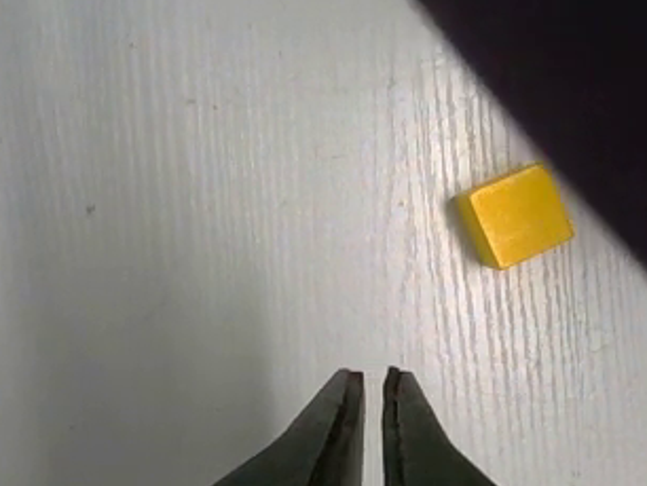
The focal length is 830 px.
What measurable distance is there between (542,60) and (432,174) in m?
0.05

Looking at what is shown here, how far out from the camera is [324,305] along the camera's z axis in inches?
10.32

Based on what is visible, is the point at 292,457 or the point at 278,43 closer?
the point at 292,457

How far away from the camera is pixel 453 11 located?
0.855ft

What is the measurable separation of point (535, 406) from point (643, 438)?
0.127 feet

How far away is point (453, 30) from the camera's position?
26.1cm

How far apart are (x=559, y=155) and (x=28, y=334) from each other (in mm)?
175

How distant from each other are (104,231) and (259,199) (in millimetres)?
48

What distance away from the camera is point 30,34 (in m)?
0.26

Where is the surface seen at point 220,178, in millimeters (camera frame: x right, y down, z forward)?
(-31, -19, 262)

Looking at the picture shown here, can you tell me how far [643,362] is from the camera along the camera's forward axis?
262 mm

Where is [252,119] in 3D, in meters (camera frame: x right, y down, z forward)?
(-0.021, -0.038, 0.262)

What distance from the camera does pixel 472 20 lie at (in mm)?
261

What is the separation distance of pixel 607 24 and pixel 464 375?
0.397 ft

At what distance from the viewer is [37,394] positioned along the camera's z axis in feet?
0.86

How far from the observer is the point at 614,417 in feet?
0.86

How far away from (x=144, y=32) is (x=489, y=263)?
0.411 ft

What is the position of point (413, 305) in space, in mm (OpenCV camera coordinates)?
(29, 20, 262)

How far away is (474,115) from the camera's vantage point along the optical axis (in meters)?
0.26

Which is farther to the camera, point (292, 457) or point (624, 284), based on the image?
point (624, 284)
